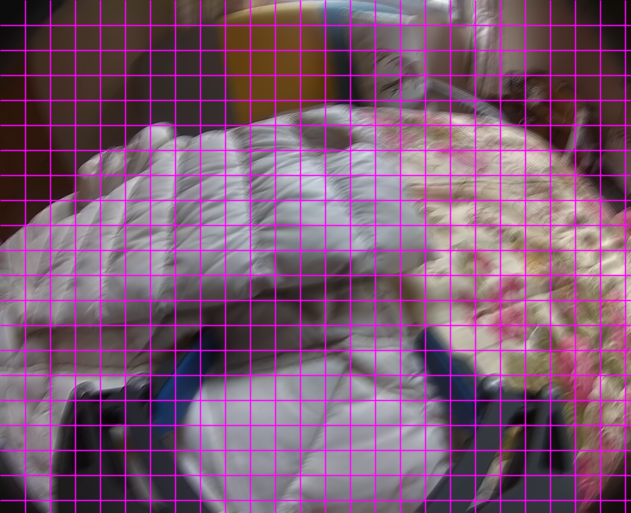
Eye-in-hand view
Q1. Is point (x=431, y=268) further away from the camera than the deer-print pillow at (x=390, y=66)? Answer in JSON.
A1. {"value": false}

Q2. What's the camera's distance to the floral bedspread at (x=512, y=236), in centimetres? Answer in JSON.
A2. {"value_cm": 15.8}

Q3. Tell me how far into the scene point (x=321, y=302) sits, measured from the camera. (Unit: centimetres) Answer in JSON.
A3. {"value_cm": 10.3}

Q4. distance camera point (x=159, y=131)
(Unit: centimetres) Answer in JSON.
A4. {"value_cm": 22.3}

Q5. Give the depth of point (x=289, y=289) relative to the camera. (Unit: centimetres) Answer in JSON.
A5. {"value_cm": 10.6}

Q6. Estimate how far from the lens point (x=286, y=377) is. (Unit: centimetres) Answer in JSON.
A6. {"value_cm": 9.6}

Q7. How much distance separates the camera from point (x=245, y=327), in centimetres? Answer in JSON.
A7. {"value_cm": 10.4}

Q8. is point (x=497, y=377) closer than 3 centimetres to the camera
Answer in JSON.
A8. {"value": false}

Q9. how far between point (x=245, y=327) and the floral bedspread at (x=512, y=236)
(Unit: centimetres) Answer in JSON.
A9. {"value_cm": 21.7}

